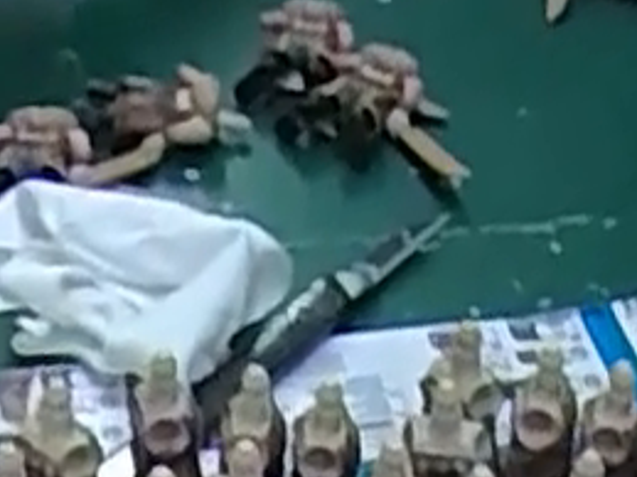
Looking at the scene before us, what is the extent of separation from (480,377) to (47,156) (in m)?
0.20

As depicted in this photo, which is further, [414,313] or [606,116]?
[606,116]

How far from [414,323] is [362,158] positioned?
95mm

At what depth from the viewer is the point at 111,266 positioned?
48.7 cm

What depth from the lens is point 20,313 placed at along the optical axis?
1.595 ft

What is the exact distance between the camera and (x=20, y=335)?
483 mm

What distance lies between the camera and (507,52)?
0.65 meters

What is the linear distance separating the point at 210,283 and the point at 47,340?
0.171 feet

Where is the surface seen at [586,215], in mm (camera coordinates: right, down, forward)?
(94, -8, 555)

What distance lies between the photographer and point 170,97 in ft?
1.88

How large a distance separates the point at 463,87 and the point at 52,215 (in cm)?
19.5

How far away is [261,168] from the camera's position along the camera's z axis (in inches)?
23.16

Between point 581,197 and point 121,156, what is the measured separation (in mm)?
163

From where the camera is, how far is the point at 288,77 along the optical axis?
23.81 inches

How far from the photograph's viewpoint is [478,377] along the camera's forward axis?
0.41 meters

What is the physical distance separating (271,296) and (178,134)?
0.325 feet

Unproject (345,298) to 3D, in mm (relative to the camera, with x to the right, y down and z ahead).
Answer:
(9, 19, 505)

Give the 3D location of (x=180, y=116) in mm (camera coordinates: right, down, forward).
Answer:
(-49, -43, 572)

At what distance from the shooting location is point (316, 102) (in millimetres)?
587
